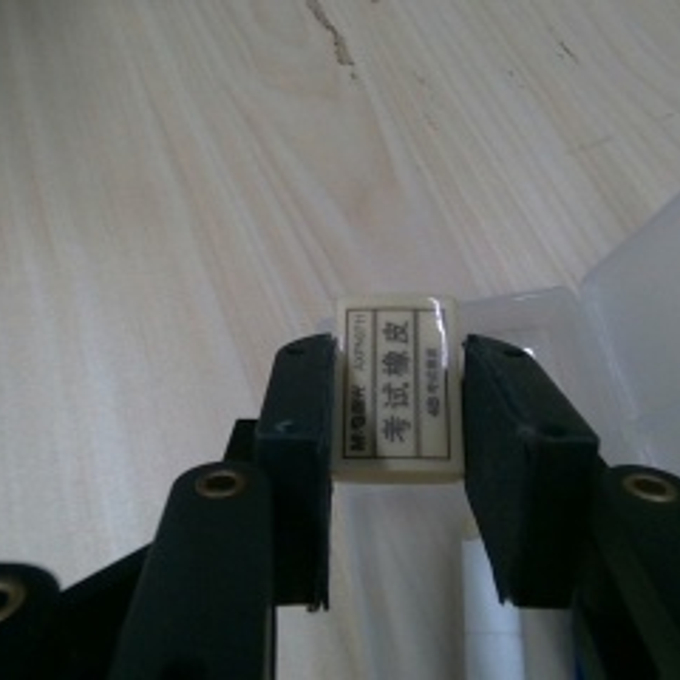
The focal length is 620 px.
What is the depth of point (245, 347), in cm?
18.3
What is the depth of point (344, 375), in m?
0.095
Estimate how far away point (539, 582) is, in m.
0.068
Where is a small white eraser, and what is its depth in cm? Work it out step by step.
Position in the image: (398, 417)
Edges: (398, 296), (398, 480)
Size in pixels = 480 - 296 = 184 px
True size ≈ 2.9 cm
Depth = focal length × true size / size in pixels = 620 × 2.9 / 184 = 9.8 cm
